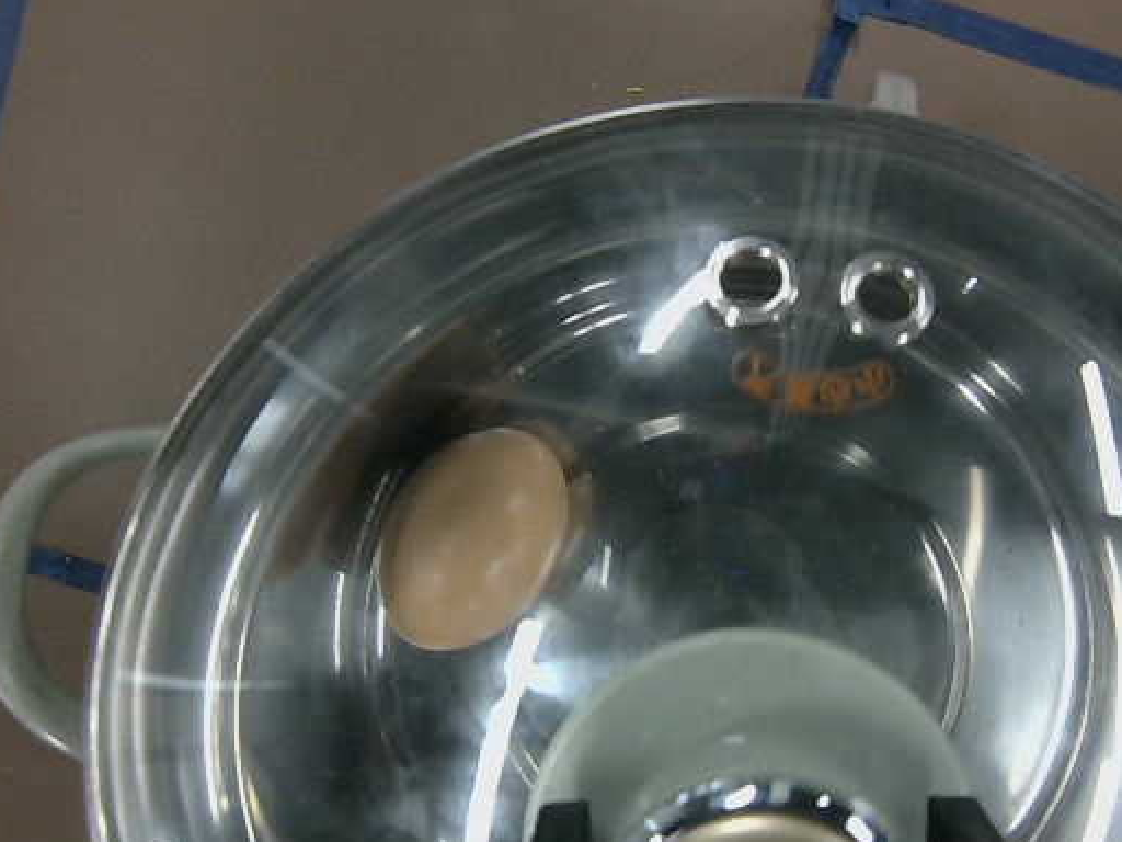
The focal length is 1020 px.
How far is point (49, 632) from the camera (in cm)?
32.6
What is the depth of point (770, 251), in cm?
20.9
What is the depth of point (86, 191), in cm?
31.2
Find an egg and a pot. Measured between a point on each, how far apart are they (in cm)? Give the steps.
Egg: pixel (476, 520), depth ≈ 24.3 cm
Pot: pixel (846, 382), depth ≈ 25.4 cm
Gap in the image plane ≈ 9.6 cm
Depth gap = 25.4 − 24.3 = 1.1 cm
Distance = √(gap in the image plane² + depth gap²) = √(9.6² + 1.1²) = 9.7 cm
